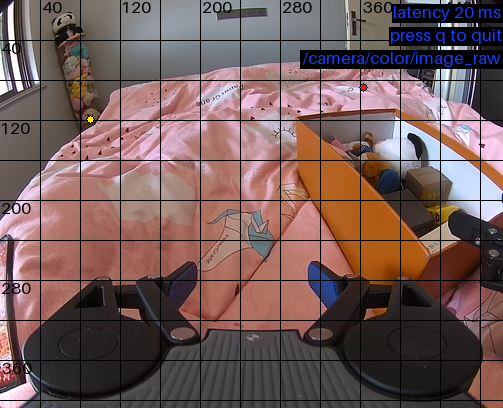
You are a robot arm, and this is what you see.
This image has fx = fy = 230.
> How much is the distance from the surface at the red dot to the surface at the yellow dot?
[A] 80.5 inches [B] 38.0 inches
A
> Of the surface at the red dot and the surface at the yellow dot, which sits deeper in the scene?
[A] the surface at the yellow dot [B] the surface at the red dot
A
